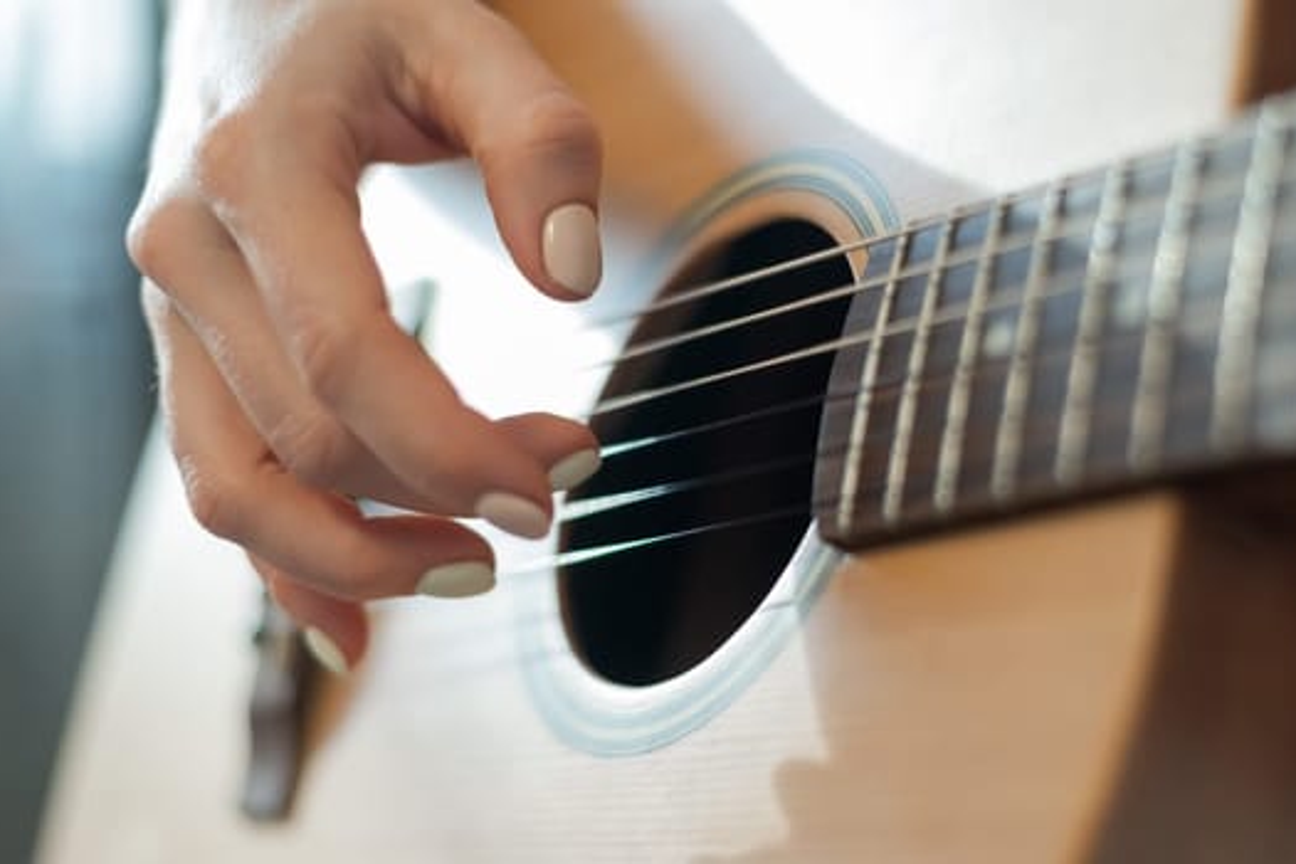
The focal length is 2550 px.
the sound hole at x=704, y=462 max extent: 96 millimeters
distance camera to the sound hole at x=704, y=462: 510 millimeters
